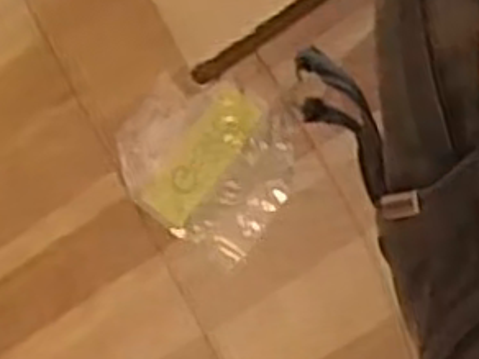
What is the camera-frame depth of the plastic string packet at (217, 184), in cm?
60.3
